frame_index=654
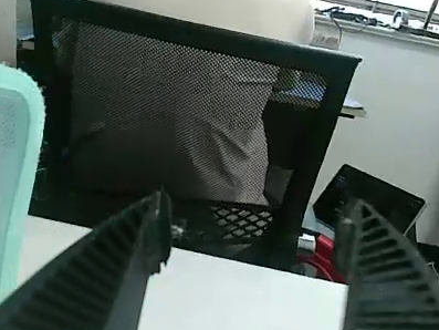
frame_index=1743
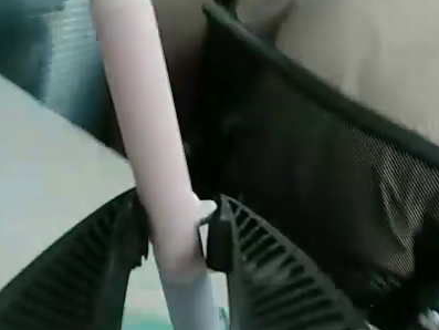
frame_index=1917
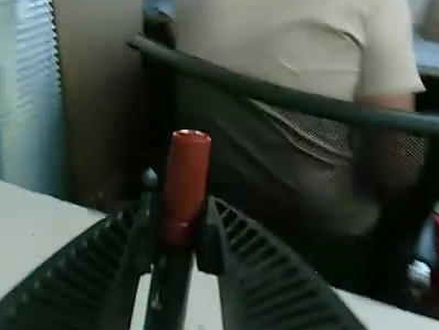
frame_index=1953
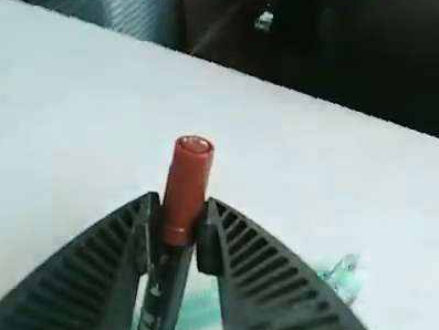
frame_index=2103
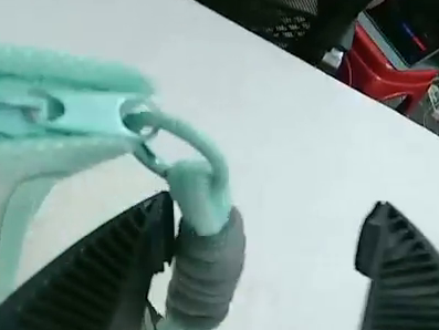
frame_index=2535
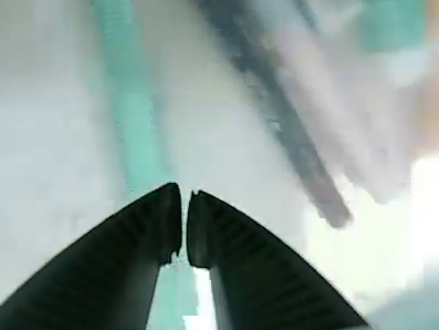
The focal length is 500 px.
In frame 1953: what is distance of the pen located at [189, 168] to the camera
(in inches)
5.1 inches
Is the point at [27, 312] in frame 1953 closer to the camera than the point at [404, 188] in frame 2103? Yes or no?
Yes
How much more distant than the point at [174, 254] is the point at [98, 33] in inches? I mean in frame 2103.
10.4 inches
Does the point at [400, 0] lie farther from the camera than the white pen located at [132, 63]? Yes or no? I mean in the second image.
Yes
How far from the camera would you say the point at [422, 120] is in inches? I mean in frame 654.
81.3 inches
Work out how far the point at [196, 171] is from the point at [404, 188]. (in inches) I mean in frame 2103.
15.1 inches
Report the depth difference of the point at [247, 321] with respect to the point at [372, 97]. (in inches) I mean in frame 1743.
-24.7 inches
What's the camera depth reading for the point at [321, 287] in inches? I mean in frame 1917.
4.0 inches
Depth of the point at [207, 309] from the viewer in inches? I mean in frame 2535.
8.0 inches
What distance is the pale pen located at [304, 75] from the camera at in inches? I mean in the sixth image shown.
7.0 inches
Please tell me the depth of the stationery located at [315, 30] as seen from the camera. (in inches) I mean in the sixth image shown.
6.7 inches
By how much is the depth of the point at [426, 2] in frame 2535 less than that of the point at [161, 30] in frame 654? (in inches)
20.6 inches
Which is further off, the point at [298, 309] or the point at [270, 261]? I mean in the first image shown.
The point at [270, 261]
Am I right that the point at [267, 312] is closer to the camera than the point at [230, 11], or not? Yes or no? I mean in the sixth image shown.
Yes
